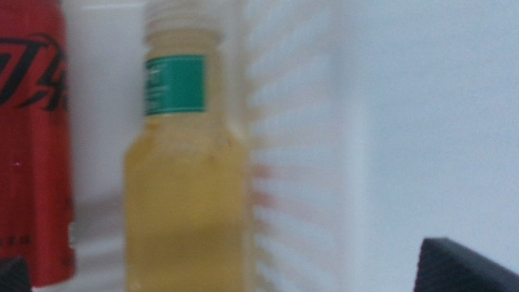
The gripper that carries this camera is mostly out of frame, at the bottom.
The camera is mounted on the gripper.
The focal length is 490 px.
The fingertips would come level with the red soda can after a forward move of 111 mm.
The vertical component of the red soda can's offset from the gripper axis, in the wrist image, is 3 mm up.
